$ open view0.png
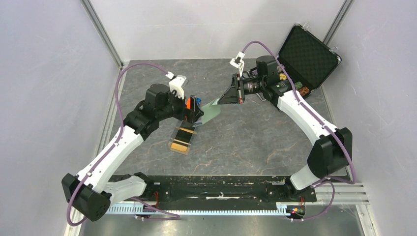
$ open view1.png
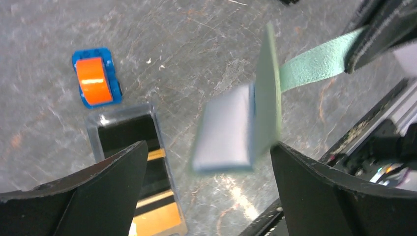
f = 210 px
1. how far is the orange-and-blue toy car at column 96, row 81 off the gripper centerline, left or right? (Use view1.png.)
Left by 152 millimetres.
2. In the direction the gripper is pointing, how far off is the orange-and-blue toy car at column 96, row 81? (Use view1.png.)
Approximately 139 millimetres.
